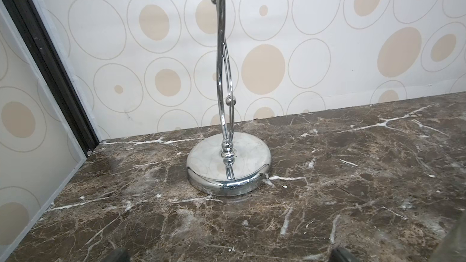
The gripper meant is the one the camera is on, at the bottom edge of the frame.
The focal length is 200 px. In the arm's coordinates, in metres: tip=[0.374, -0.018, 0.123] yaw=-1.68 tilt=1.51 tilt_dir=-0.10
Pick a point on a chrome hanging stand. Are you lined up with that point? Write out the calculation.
Chrome hanging stand: pixel (227, 165)
Spot straight below the gripper: below the image
Error right in the image ≈ -0.010 m
Error up in the image ≈ 0.196 m
Image right, in the arm's axes = (cos(yaw), sin(yaw)) = (cos(-1.68), sin(-1.68)) = (-0.109, -0.994)
Image up, in the arm's axes = (-sin(yaw), cos(yaw)) = (0.994, -0.109)
Move = error right * image right + error up * image up = -0.010 * (-0.109, -0.994) + 0.196 * (0.994, -0.109) = (0.196, -0.011) m
Target = tip + move = (0.374, -0.018) + (0.196, -0.011) = (0.570, -0.029) m
Length of the move = sqrt(0.196^2 + (-0.011)^2) = 0.196 m
Lined up (within 0.02 m)? 0.196 >= 0.02, so no
